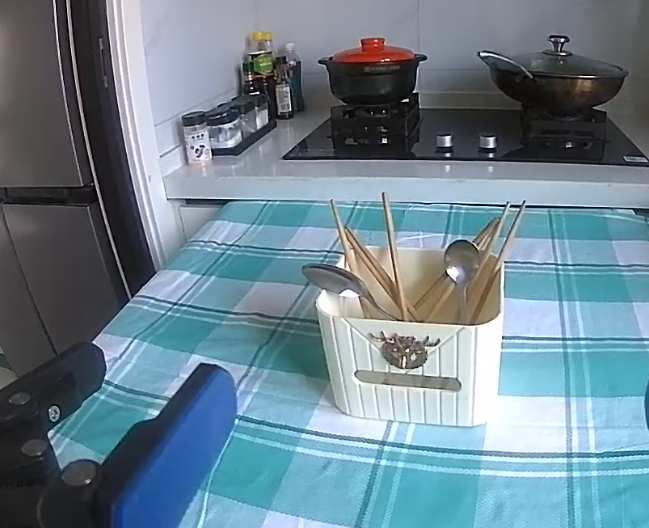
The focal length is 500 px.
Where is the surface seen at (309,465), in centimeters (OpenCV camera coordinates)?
(-2.0, 18.4, 43.3)

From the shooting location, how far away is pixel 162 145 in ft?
3.29

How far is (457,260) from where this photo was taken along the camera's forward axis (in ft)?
1.50

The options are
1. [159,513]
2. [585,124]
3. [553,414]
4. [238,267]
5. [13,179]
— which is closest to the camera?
[159,513]

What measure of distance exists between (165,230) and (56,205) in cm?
32.6

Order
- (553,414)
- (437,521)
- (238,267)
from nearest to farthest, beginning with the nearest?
(437,521), (553,414), (238,267)

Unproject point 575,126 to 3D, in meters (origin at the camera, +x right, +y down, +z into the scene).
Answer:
(0.521, -0.288, 0.920)

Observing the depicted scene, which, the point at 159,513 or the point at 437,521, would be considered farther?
the point at 437,521

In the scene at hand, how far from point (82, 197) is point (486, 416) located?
0.98 m

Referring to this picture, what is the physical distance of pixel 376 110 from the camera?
1.09 m

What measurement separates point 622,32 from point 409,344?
1184mm

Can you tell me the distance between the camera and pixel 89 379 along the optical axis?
0.508ft

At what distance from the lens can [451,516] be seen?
1.186 feet

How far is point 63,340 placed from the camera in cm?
136.7

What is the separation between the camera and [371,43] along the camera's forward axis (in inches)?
40.99

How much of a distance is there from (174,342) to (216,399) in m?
0.53

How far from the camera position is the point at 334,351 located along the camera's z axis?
440mm

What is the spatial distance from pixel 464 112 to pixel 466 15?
27.4cm

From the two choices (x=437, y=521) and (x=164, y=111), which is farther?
(x=164, y=111)

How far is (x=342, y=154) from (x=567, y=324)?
0.62 metres

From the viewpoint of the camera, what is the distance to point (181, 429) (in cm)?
10.5

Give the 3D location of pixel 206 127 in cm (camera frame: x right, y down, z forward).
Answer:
(-26.1, -28.1, 101.9)
